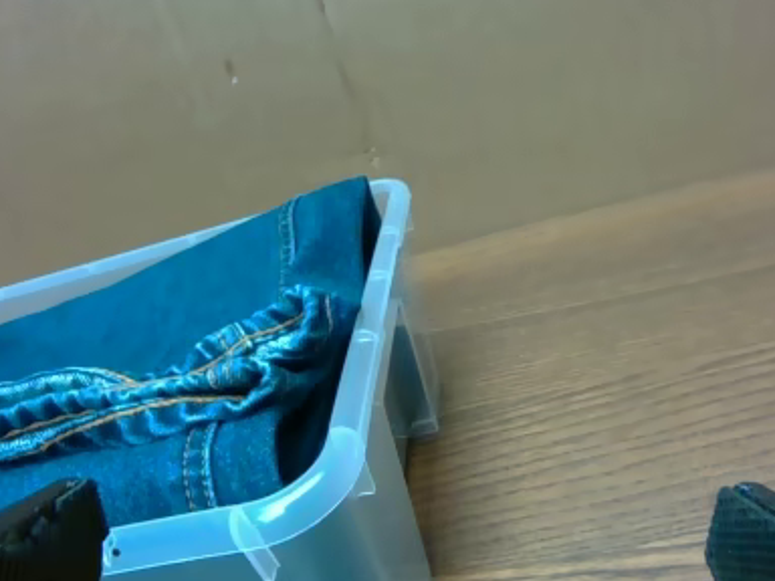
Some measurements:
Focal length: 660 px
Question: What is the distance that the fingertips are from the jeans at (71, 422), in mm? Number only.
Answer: 200

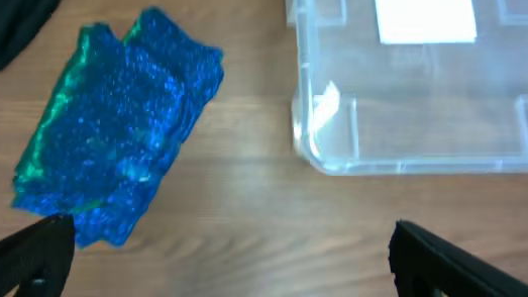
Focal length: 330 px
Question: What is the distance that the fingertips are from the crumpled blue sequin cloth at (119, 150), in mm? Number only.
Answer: 261

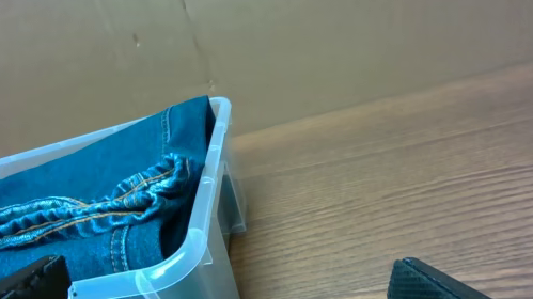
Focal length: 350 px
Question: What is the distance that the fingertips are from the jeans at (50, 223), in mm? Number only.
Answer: 205

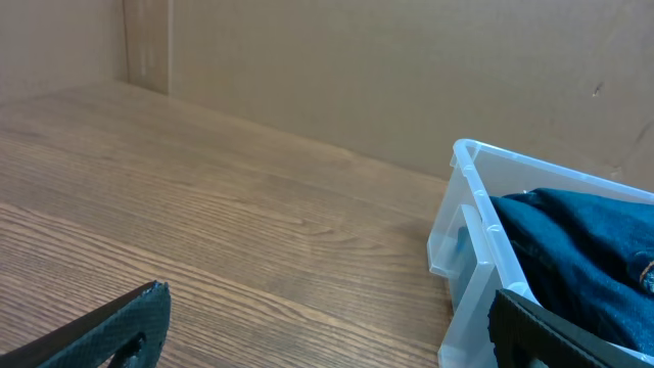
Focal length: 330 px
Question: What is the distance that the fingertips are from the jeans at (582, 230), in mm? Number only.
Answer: 281

